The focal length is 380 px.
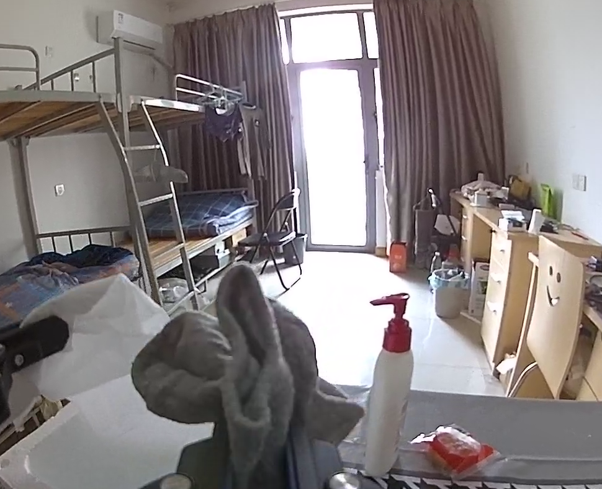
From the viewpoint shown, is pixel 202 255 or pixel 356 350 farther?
pixel 202 255

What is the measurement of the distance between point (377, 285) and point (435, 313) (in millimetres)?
673

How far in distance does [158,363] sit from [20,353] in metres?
0.072

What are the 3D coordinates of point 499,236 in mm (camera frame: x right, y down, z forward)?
(1023, -79, 1782)

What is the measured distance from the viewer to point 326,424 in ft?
0.365

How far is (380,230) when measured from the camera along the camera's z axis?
3894 millimetres

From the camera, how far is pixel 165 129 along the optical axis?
3.510 m

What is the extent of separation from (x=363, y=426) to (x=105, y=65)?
350.0 cm

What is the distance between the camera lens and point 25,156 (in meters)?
2.094

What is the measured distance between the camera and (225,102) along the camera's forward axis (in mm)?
2994

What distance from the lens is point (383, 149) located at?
3.603 meters

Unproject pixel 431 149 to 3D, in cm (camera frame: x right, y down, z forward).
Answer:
(124.8, -93.9, 344.7)

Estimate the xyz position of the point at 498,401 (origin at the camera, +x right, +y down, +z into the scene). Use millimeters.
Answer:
(288, 207, 456)

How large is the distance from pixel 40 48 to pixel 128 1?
1.325m

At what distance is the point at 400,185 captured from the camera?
3.587 m

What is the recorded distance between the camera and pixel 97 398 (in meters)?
0.243

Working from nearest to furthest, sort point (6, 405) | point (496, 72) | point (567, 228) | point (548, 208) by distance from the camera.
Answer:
point (6, 405)
point (567, 228)
point (548, 208)
point (496, 72)

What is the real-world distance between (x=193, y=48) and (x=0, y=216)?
9.143 ft

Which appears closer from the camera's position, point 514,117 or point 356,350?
point 356,350

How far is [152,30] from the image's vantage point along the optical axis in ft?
10.738

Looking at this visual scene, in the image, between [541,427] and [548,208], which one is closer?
[541,427]

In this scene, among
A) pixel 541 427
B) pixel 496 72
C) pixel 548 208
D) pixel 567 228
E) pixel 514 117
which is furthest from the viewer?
pixel 496 72

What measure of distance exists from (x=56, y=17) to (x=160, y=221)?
2.134 m
